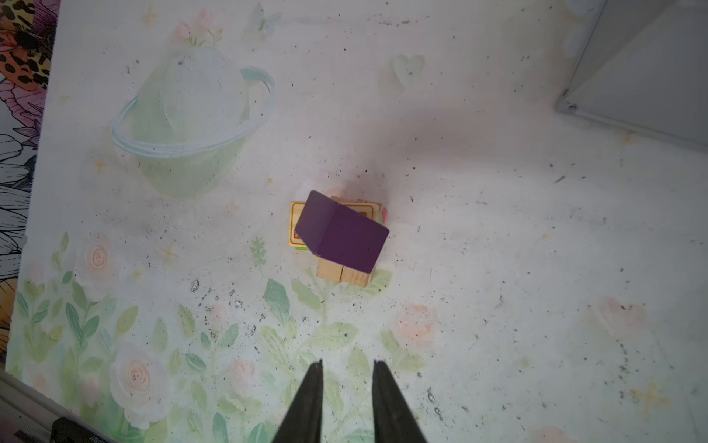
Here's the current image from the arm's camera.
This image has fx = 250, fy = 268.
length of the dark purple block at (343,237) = 5.4 centimeters
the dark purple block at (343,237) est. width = 2.9 centimeters
